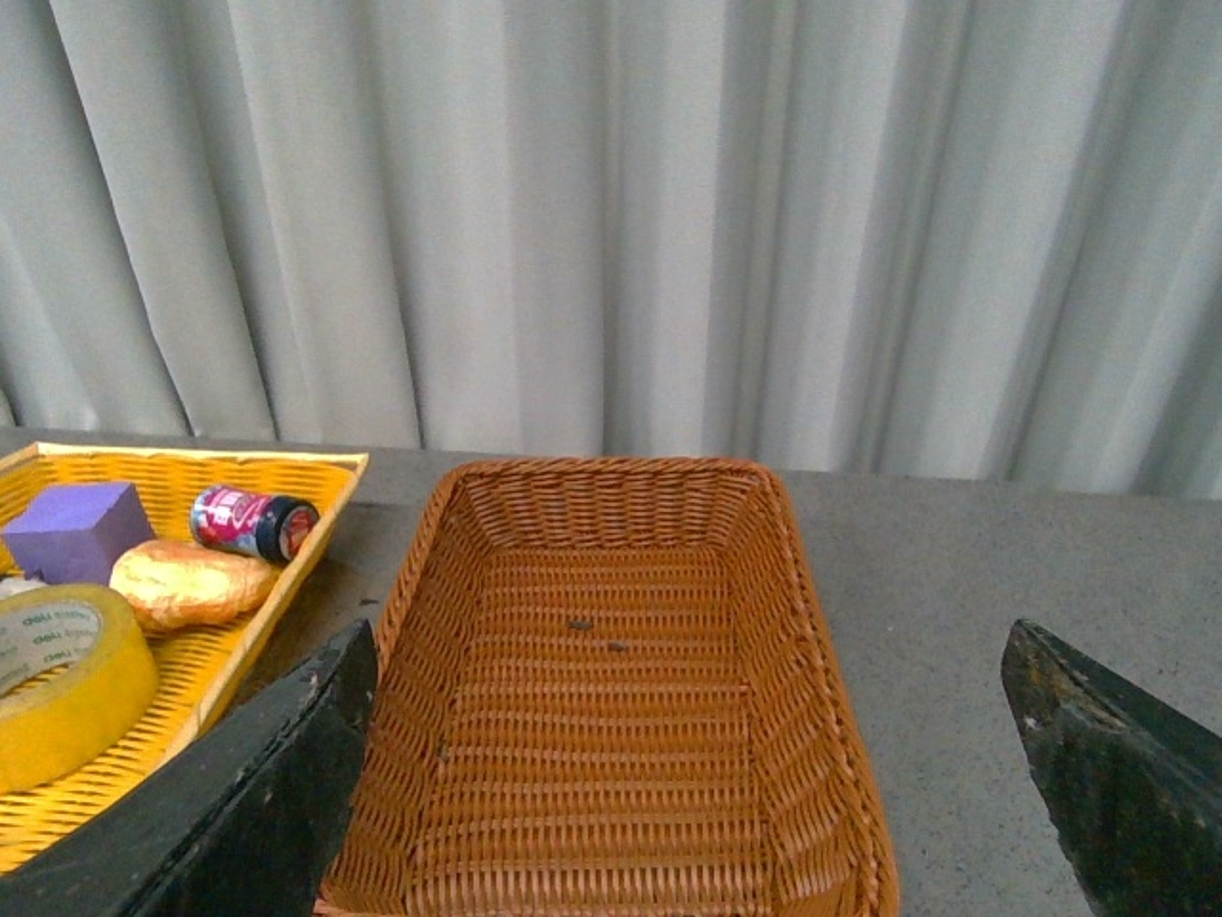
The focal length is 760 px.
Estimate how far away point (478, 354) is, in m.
0.67
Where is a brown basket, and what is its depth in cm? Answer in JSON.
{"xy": [411, 631], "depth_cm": 42.3}
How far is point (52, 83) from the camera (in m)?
0.56
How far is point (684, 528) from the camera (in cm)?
56.5
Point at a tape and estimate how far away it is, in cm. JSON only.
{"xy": [56, 686], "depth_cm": 38.9}
